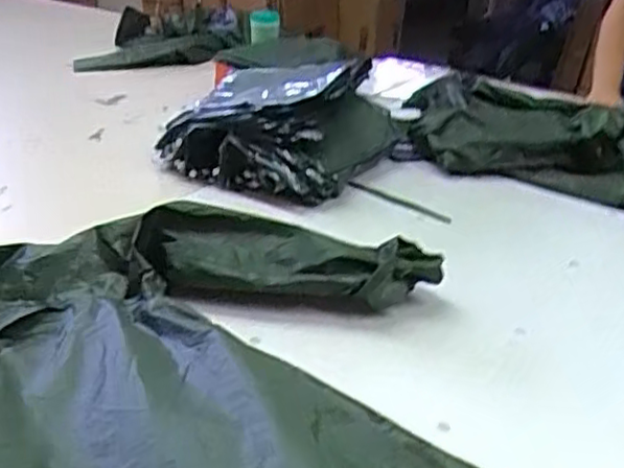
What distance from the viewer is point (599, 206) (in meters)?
1.263

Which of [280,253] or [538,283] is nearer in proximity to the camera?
[280,253]

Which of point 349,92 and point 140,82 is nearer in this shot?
point 349,92

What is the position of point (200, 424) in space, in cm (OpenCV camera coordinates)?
(-10.5, 17.9, 65.6)

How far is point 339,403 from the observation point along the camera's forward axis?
703mm

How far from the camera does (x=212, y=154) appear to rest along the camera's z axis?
1218 mm

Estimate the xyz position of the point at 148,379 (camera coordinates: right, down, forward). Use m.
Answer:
(-0.168, 0.151, 0.720)

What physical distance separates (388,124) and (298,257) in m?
0.512

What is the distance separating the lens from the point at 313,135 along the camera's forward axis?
1.214 meters

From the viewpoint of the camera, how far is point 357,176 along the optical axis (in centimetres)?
129.4

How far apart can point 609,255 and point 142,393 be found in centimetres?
74.7

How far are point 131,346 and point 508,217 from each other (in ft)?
2.279

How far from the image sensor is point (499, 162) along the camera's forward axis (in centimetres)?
135.8

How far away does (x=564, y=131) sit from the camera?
1353mm

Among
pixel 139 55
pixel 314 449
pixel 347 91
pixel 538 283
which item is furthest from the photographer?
pixel 139 55

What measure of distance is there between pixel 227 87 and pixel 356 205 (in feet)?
1.214

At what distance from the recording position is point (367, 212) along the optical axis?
1167mm

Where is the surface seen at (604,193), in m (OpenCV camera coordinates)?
(0.522, -0.072, 1.290)

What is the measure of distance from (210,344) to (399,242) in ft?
0.901

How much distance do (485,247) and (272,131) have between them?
39.2cm

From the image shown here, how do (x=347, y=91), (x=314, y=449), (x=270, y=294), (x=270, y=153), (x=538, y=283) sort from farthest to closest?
(x=347, y=91), (x=270, y=153), (x=538, y=283), (x=270, y=294), (x=314, y=449)

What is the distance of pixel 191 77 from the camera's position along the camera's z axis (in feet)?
6.601

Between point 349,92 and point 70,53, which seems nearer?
point 349,92
